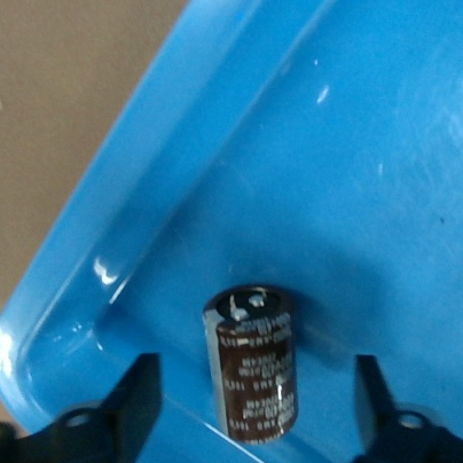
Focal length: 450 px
A grasp on the dark electrolytic capacitor requires a jaw opening of about 3 centimetres.
The span of the dark electrolytic capacitor along its longest direction is 5 centimetres.
